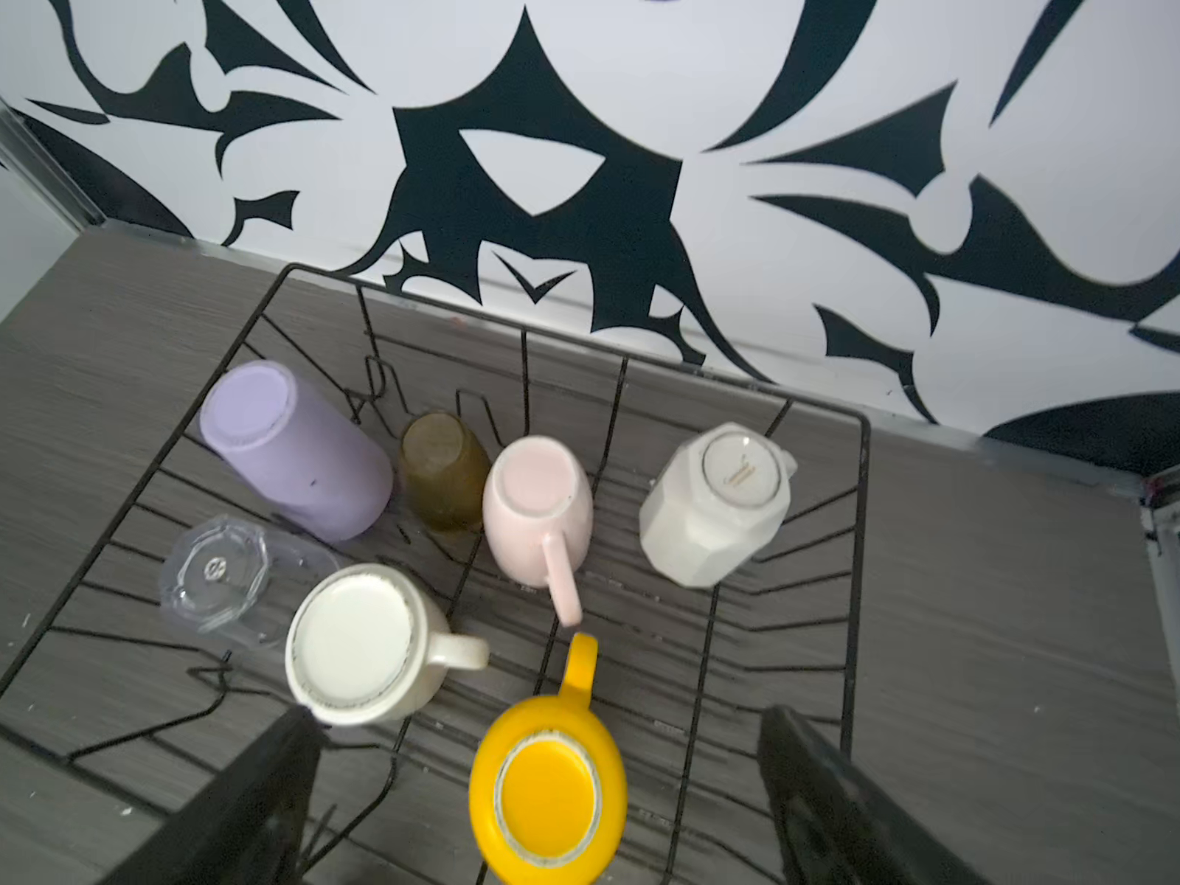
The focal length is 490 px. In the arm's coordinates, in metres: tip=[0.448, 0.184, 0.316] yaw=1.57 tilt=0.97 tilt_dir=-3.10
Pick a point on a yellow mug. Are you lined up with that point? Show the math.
Yellow mug: at (546, 772)
Going straight down, the gripper lands at: (558, 734)
Error right in the image ~ -0.006 m
Error up in the image ~ -0.016 m
Image right, in the arm's axes = (cos(yaw), sin(yaw)) = (cos(1.57), sin(1.57)) = (0.001, 1.000)
Image up, in the arm's axes = (-sin(yaw), cos(yaw)) = (-1.000, 0.001)
Move = error right * image right + error up * image up = -0.006 * (0.001, 1.000) + (-0.016) * (-1.000, 0.001) = (0.016, -0.006) m
New position = tip + move = (0.448, 0.184) + (0.016, -0.006) = (0.464, 0.178) m
Distance to move = sqrt(0.016**2 + (-0.006)**2) = 0.017 m
Lined up (within 0.02 m)? 0.017 < 0.02, so yes
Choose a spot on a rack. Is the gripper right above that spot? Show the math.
Rack: at (718, 653)
Going straight down, the gripper lands at: (558, 734)
Error right in the image ~ 0.120 m
Error up in the image ~ 0.050 m
Image right, in the arm's axes = (cos(yaw), sin(yaw)) = (cos(1.57), sin(1.57)) = (0.001, 1.000)
Image up, in the arm's axes = (-sin(yaw), cos(yaw)) = (-1.000, 0.001)
Move = error right * image right + error up * image up = 0.120 * (0.001, 1.000) + 0.050 * (-1.000, 0.001) = (-0.050, 0.120) m
New position = tip + move = (0.448, 0.184) + (-0.050, 0.120) = (0.398, 0.304) m
Distance to move = sqrt((-0.050)**2 + 0.120**2) = 0.130 m
Lined up (within 0.02 m)? 0.130 >= 0.02, so no
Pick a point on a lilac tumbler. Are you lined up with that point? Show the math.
Lilac tumbler: at (290, 444)
Going straight down, the gripper lands at: (558, 734)
Error right in the image ~ -0.159 m
Error up in the image ~ 0.147 m
Image right, in the arm's axes = (cos(yaw), sin(yaw)) = (cos(1.57), sin(1.57)) = (0.001, 1.000)
Image up, in the arm's axes = (-sin(yaw), cos(yaw)) = (-1.000, 0.001)
Move = error right * image right + error up * image up = -0.159 * (0.001, 1.000) + 0.147 * (-1.000, 0.001) = (-0.147, -0.159) m
New position = tip + move = (0.448, 0.184) + (-0.147, -0.159) = (0.301, 0.025) m
Distance to move = sqrt((-0.147)**2 + (-0.159)**2) = 0.217 m
Lined up (within 0.02 m)? 0.217 >= 0.02, so no
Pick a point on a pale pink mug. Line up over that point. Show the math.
Pale pink mug: at (537, 508)
Going straight down, the gripper lands at: (558, 734)
Error right in the image ~ -0.010 m
Error up in the image ~ 0.110 m
Image right, in the arm's axes = (cos(yaw), sin(yaw)) = (cos(1.57), sin(1.57)) = (0.001, 1.000)
Image up, in the arm's axes = (-sin(yaw), cos(yaw)) = (-1.000, 0.001)
Move = error right * image right + error up * image up = -0.010 * (0.001, 1.000) + 0.110 * (-1.000, 0.001) = (-0.110, -0.010) m
New position = tip + move = (0.448, 0.184) + (-0.110, -0.010) = (0.338, 0.174) m
Distance to move = sqrt((-0.110)**2 + (-0.010)**2) = 0.110 m
Lined up to begin with (within 0.02 m)? 0.110 >= 0.02, so no
